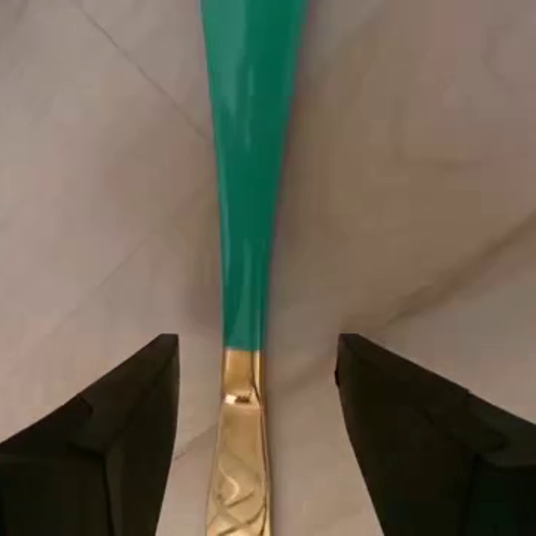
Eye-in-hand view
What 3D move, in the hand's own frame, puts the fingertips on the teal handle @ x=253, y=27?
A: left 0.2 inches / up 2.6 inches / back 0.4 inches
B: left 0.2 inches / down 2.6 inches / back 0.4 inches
A
